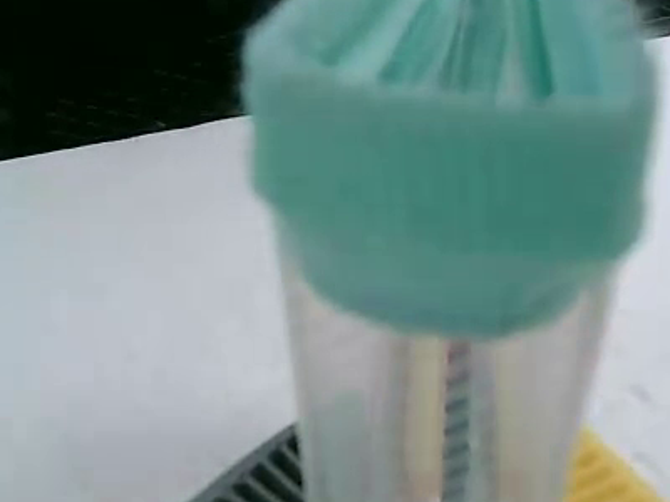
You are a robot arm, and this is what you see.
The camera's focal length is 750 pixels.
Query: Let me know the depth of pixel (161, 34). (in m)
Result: 0.766 m
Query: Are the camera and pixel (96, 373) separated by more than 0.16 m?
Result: yes
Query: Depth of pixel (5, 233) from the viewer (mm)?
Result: 412 mm
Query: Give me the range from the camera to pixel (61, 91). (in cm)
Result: 78.3 cm
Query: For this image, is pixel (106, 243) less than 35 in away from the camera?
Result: yes
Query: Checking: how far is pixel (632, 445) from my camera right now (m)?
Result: 0.280 m
